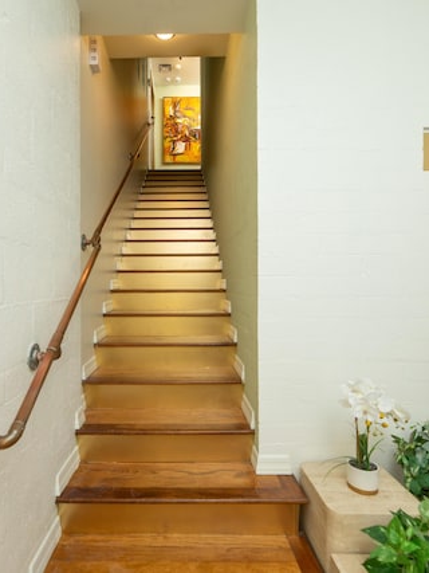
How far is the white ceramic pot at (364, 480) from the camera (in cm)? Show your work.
Opposite edges: (346, 478), (379, 478)
Real size ≈ 14.8 cm
Apparent size = 379 − 346 = 33 px
Focal length ≈ 350 px
Distance = focal length × real size ÷ apparent size = 350 × 14.8 ÷ 33 = 157.0 cm
